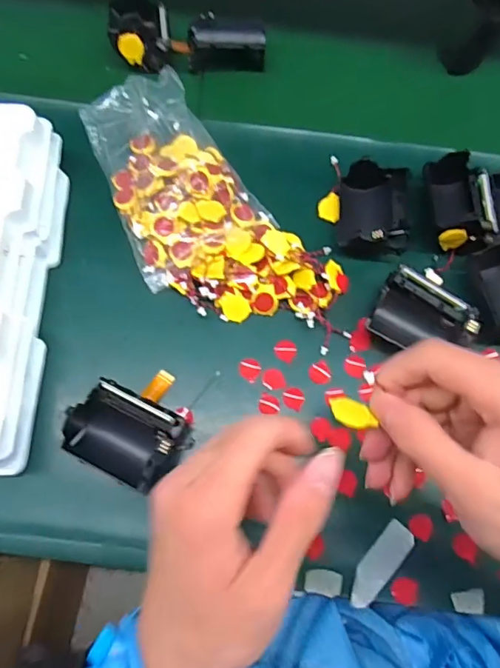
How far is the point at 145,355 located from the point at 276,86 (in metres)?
0.290

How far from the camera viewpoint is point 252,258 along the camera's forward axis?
0.377 metres

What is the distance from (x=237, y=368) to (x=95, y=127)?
0.751 feet

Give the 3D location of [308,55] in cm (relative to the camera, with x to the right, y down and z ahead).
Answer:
(5.6, -26.3, 46.5)

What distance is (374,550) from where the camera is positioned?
1.108 ft

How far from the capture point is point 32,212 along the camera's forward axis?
351 mm

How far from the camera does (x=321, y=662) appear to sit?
1.307 ft

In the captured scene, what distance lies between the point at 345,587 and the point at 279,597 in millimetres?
151

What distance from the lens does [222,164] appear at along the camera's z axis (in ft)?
1.307

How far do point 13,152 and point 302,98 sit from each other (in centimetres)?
27.2

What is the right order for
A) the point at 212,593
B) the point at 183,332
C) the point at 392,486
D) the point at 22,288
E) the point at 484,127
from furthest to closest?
the point at 484,127 → the point at 183,332 → the point at 22,288 → the point at 392,486 → the point at 212,593

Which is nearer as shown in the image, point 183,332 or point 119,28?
point 183,332

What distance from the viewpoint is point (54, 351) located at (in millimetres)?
373

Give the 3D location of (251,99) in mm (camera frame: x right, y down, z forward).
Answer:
(1, -225, 473)

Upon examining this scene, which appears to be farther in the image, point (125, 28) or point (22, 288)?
point (125, 28)

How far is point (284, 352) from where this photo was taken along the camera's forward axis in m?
0.374

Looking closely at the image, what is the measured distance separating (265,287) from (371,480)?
0.167 m

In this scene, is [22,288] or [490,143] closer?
[22,288]

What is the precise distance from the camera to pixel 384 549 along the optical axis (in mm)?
338

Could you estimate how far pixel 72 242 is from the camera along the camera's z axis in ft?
1.296

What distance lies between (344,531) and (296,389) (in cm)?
10.4

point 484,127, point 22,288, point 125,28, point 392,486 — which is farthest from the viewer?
point 484,127

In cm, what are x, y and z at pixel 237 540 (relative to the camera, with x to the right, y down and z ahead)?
(-0.5, 8.7, 20.7)
